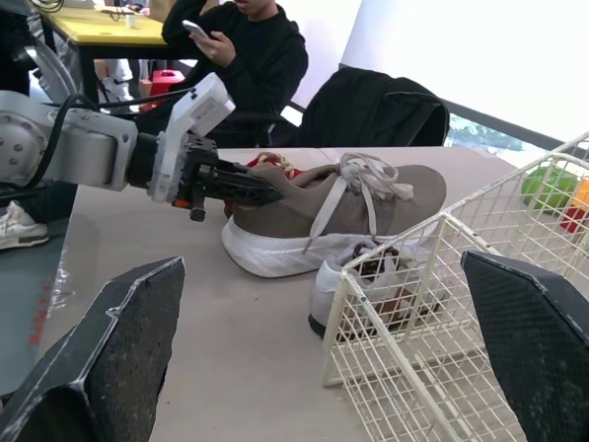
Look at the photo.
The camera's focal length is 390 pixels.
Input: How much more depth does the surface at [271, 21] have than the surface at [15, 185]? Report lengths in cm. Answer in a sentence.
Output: The surface at [271, 21] sits deeper in the scene than the surface at [15, 185], by 80.3cm.
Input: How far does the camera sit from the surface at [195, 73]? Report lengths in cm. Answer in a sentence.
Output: The surface at [195, 73] appears at a camera distance of 121.8cm.
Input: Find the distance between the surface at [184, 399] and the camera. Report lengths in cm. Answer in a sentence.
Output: The surface at [184, 399] sits 25.5cm from the camera.
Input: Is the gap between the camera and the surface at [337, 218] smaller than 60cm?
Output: Yes.
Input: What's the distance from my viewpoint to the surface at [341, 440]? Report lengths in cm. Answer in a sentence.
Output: Relative to the camera, the surface at [341, 440] sits at a depth of 24.3cm.
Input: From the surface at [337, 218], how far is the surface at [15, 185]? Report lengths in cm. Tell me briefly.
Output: Straight-line distance, the surface at [337, 218] to the surface at [15, 185]: 27.6cm.
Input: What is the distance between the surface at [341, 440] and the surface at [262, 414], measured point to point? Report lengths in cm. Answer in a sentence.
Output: In the real scene, the surface at [341, 440] and the surface at [262, 414] are separated by 5.3cm, point to point.
